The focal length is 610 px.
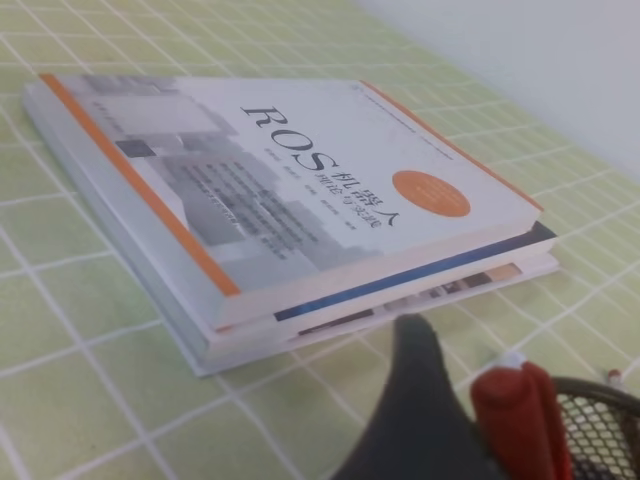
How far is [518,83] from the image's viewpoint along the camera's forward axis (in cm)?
70.7

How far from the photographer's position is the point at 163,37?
19.95 inches

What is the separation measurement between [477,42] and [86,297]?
0.623m

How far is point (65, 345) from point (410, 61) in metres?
0.583

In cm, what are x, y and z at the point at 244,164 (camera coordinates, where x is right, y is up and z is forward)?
(-3.4, 4.8, 31.8)

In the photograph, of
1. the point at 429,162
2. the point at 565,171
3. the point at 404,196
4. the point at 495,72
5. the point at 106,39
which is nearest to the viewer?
the point at 404,196

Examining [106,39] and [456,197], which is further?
[106,39]

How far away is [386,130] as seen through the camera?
1.383 feet

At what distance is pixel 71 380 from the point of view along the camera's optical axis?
22.1 centimetres

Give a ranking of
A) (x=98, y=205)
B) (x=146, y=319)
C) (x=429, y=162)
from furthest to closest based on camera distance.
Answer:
(x=429, y=162), (x=98, y=205), (x=146, y=319)

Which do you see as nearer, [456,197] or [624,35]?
[456,197]

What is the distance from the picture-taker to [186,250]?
24.5cm

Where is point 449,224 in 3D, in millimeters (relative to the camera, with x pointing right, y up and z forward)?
(78, 18, 340)

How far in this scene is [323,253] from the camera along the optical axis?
27.6 cm

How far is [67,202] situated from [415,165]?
210 millimetres

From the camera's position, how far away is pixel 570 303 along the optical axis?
1.276 ft

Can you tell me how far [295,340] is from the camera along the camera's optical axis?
0.897 feet

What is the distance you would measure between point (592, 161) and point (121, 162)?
1.739 feet

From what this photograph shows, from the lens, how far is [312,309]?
0.270 meters

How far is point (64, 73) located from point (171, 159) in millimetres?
155

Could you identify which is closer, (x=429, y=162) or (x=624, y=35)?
(x=429, y=162)

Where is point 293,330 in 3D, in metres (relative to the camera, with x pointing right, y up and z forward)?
(-0.007, -0.033, 0.269)

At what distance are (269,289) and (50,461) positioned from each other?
9.8cm
